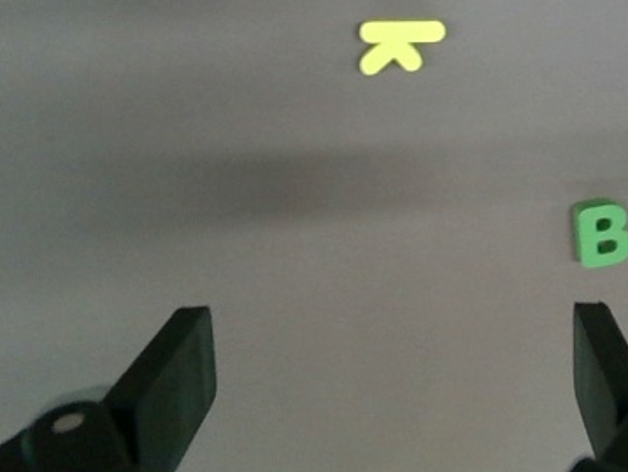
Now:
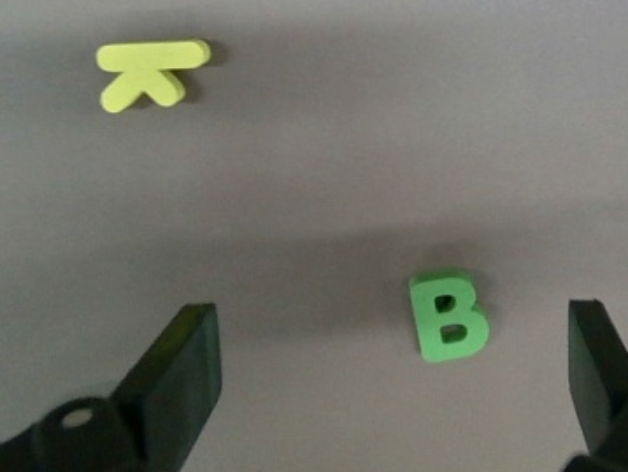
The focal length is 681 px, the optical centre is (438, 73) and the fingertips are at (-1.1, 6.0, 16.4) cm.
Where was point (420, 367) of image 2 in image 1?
[580, 271]
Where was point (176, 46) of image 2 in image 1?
[422, 24]
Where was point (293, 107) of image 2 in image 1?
[501, 73]
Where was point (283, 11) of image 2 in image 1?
out of view
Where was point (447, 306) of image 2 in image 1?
[605, 226]
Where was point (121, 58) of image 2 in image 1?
[380, 32]
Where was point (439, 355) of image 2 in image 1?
[595, 262]
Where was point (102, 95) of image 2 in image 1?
[362, 60]
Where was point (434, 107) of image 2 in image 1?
[606, 76]
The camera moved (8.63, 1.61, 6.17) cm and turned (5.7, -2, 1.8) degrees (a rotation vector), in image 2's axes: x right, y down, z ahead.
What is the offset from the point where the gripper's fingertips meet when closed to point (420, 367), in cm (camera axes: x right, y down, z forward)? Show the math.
In image 1: (580, 271)
Lens distortion: small
Corrected for the turn = (580, 271) rotated by (-5.7, 2, -1.8) degrees = (618, 344)
Parallax in x = 618 − 420 = 198 px
Pixels from centre = 618 − 438 = 180 px
Depth = (focal length × move right − pixels from centre × move ahead) / parallax = (681 × 8.63 − 180 × 6.17) / 198 = (5877.03 − 1110.6) / 198 = 4766.43 / 198 = 24.1 cm
Right of the camera = (x − centre x) × depth / focal length = (420 − 438) × 24.1 / 681 = -0.6 cm
Down from the camera = (y − centre y) × depth / focal length = (367 − 73) × 24.1 / 681 = 10.4 cm
Offset = (right, down, depth) − fingertips = (-0.6, 10.4, 24.1) − (-1.1, 6.0, 16.4) = (0.5, 4.4, 7.7) cm
If I closed now, would that point be between the fingertips? no
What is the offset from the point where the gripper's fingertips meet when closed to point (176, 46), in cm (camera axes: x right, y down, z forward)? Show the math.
In image 1: (422, 24)
Lens distortion: small
Corrected for the turn = (422, 24) rotated by (-5.7, 2, -1.8) degrees = (445, 92)
Parallax in x = 445 − 176 = 269 px
Pixels from centre = 445 − 438 = 7 px
Depth = (focal length × move right − pixels from centre × move ahead) / parallax = (681 × 8.63 − 7 × 6.17) / 269 = (5877.03 − 43.19) / 269 = 5833.84 / 269 = 21.7 cm
Right of the camera = (x − centre x) × depth / focal length = (176 − 438) × 21.7 / 681 = -8.3 cm
Down from the camera = (y − centre y) × depth / focal length = (46 − 73) × 21.7 / 681 = -0.9 cm
Offset = (right, down, depth) − fingertips = (-8.3, -0.9, 21.7) − (-1.1, 6.0, 16.4) = (-7.2, -6.9, 5.3) cm
If I closed now, would that point be between the fingertips? no
